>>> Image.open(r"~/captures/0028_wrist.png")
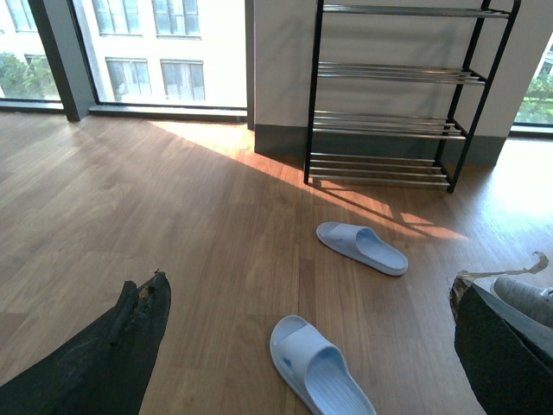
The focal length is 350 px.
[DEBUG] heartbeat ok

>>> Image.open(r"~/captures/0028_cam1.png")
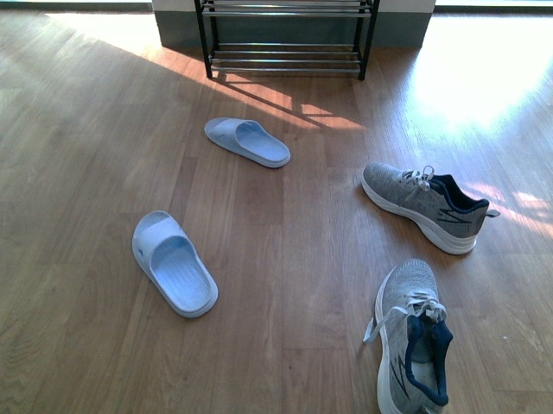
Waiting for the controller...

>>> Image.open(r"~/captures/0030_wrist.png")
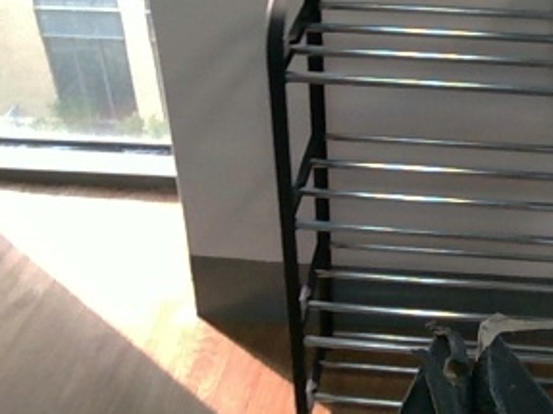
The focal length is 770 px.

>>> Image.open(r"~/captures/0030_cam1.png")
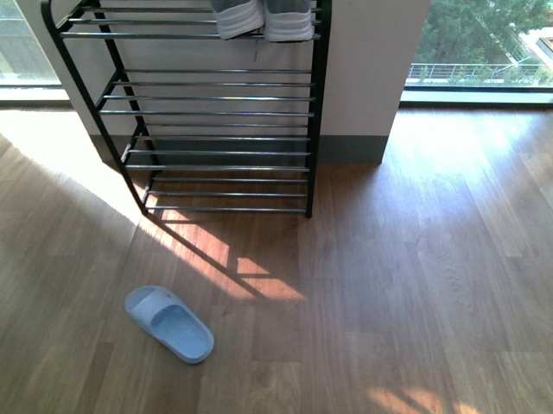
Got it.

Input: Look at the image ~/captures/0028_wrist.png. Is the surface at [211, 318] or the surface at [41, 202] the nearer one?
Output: The surface at [211, 318] is closer.
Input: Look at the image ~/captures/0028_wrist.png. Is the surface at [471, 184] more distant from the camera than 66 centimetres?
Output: Yep
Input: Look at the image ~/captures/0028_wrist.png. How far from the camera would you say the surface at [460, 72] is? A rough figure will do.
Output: Around 117 centimetres.
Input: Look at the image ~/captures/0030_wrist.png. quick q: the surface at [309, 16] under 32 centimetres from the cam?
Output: Nope
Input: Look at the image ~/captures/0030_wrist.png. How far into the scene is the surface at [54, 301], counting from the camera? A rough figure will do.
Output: Somewhere near 122 centimetres.
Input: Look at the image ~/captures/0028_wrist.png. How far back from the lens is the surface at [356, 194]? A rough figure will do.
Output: The camera is 112 centimetres from the surface at [356, 194].
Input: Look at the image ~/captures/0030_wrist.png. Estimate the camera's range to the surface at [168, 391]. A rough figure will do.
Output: It's about 104 centimetres away.
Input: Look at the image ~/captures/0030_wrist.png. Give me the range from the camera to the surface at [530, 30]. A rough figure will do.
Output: Close to 75 centimetres.
